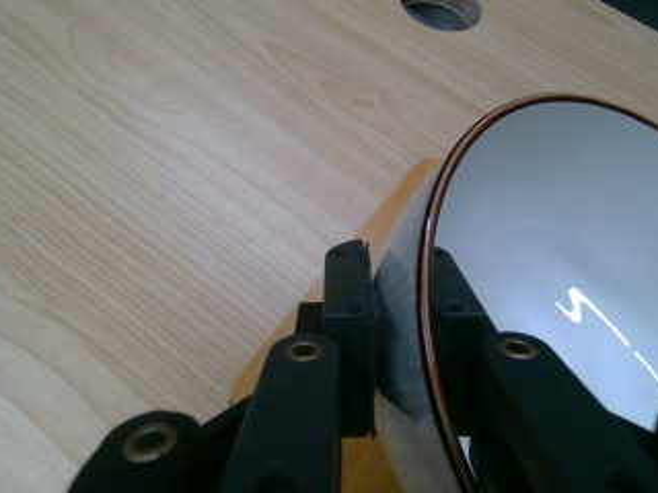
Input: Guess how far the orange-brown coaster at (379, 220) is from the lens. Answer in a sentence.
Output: The orange-brown coaster at (379, 220) is at a depth of 186 millimetres.
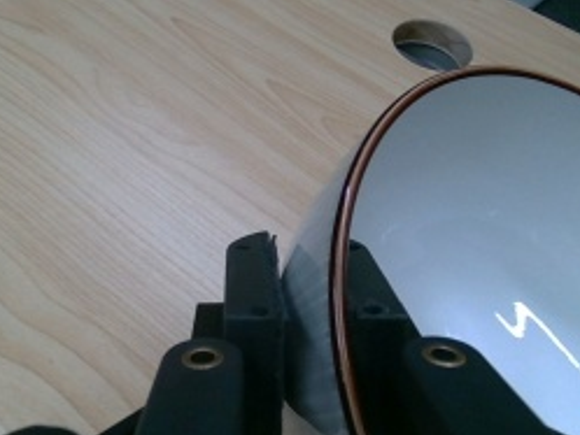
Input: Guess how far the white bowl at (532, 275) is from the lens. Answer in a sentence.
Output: The white bowl at (532, 275) is at a depth of 172 millimetres.
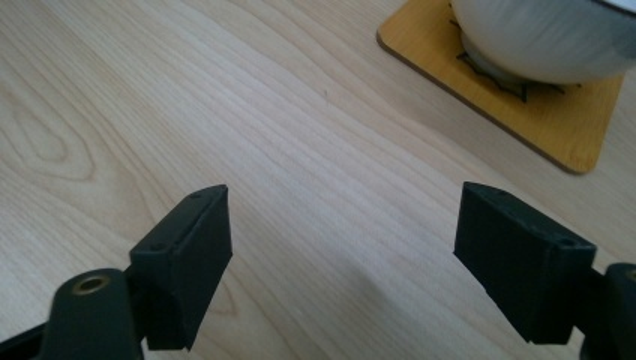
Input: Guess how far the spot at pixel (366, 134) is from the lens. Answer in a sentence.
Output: The spot at pixel (366, 134) is at a depth of 159 millimetres.
